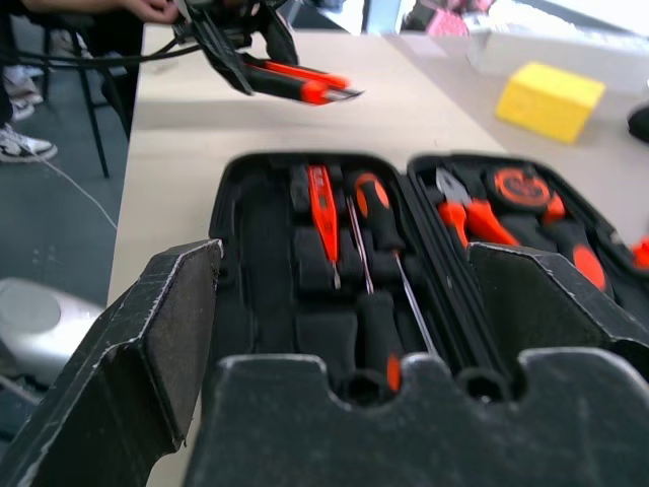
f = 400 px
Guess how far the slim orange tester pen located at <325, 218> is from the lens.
The camera is 28 centimetres from the slim orange tester pen located at <325, 218>.

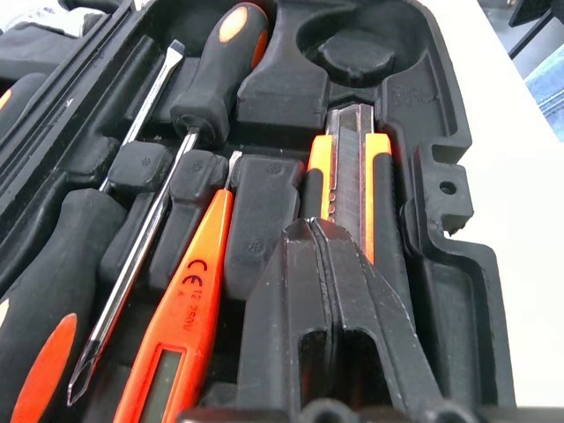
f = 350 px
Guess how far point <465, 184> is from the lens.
The camera is 10 centimetres from point <465, 184>.

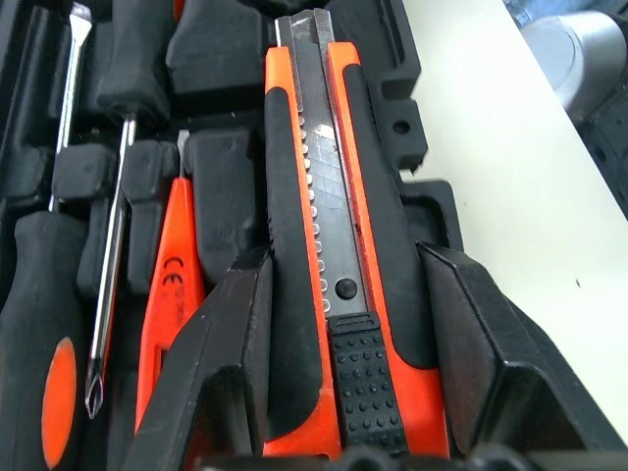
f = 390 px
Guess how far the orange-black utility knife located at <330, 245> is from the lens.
The camera is 9 centimetres from the orange-black utility knife located at <330, 245>.

